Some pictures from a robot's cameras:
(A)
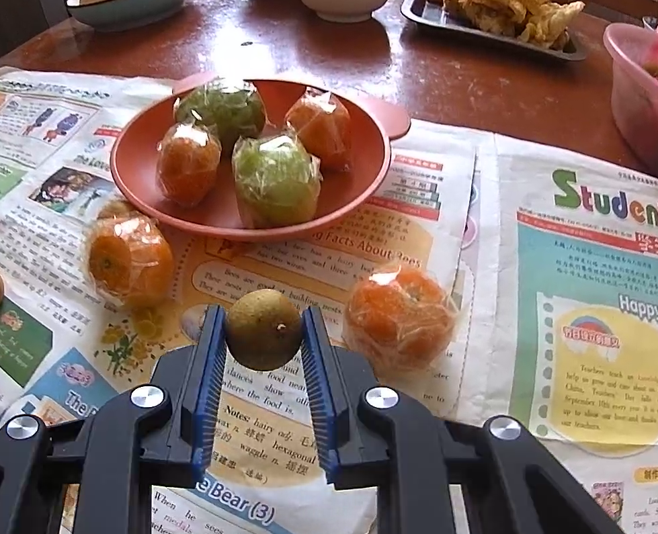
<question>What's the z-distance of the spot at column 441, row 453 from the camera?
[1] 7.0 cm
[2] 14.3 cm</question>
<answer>1</answer>
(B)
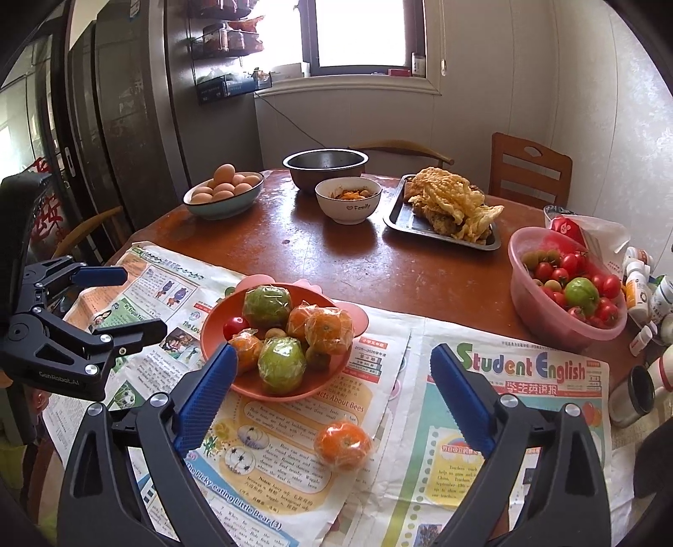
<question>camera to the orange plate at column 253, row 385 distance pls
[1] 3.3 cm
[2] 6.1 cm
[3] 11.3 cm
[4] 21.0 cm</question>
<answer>4</answer>
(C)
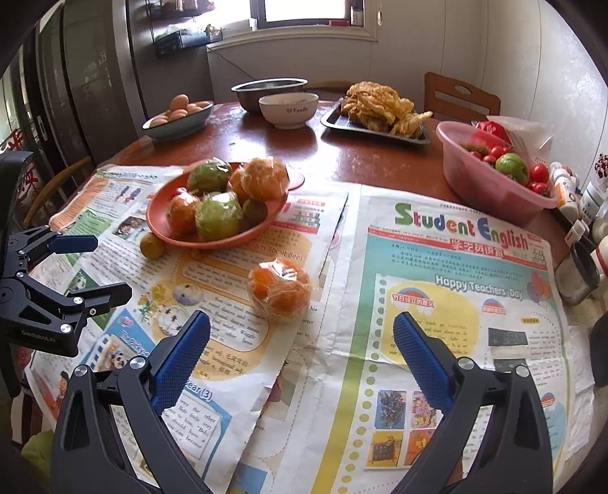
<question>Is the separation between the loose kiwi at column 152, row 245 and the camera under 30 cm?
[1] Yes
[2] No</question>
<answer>1</answer>
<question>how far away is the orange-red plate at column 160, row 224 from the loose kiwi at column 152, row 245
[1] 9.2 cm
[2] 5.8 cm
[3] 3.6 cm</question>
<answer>3</answer>
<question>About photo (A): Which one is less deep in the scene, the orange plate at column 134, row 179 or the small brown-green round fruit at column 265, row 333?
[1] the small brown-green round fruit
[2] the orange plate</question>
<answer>1</answer>
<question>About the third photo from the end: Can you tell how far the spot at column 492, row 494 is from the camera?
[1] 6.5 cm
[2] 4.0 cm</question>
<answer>1</answer>
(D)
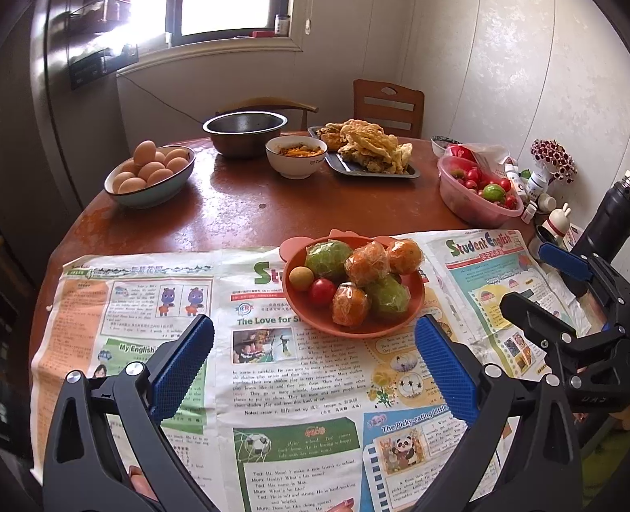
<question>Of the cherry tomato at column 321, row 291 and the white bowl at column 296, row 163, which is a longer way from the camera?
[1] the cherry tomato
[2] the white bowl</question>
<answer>2</answer>
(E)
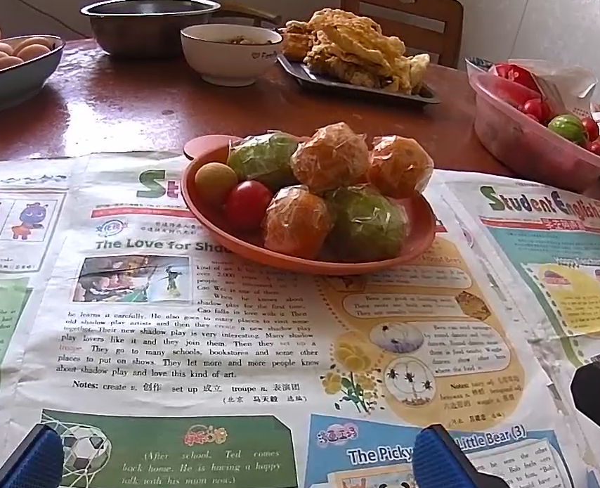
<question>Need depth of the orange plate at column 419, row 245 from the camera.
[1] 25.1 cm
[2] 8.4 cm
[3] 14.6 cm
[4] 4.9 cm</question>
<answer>1</answer>
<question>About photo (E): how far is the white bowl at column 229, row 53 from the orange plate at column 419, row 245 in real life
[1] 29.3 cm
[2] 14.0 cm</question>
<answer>1</answer>
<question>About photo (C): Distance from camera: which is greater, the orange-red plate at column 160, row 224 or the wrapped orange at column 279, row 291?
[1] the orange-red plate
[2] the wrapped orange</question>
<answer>1</answer>
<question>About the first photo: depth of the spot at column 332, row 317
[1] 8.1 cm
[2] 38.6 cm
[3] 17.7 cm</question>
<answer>3</answer>
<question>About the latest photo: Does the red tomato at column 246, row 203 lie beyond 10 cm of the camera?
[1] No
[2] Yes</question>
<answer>2</answer>
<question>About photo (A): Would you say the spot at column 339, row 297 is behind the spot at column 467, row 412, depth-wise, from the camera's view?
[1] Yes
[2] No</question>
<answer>1</answer>
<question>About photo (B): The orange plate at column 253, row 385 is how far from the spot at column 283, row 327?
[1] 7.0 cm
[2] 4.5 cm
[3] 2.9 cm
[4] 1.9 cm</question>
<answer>1</answer>
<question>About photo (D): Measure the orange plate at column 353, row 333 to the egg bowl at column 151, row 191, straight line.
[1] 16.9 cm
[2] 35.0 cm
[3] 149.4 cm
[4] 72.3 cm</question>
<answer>2</answer>
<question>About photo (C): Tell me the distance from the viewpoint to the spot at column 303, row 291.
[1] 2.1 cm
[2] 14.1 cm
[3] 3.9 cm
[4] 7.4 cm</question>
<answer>2</answer>
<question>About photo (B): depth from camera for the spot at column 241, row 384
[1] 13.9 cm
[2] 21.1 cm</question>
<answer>2</answer>
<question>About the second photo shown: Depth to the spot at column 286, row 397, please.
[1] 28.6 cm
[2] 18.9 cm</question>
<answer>2</answer>
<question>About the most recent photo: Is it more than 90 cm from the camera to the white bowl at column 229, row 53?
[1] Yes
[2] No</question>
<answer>2</answer>
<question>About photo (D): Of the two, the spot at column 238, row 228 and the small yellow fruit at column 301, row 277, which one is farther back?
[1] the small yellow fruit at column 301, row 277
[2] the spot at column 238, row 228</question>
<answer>2</answer>
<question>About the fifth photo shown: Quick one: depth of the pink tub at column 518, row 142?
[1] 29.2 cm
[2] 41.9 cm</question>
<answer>2</answer>
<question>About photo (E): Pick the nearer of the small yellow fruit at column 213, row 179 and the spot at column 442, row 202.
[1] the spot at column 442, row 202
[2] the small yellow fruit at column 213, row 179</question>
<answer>2</answer>
